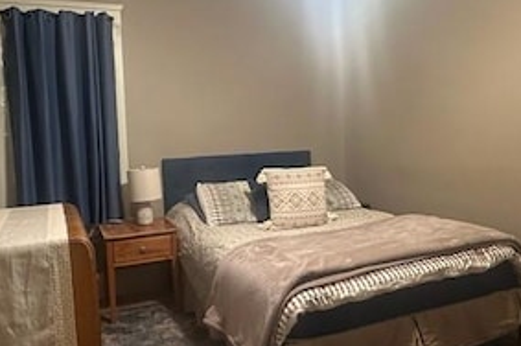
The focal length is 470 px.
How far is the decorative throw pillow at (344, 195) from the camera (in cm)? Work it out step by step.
Endpoints: (327, 202), (361, 202)
Real size ≈ 26.5 cm
Size in the image = 361 - 327 = 34 px
Distance = focal length · real size / size in the image = 470 · 26.5 / 34 = 366.3 cm
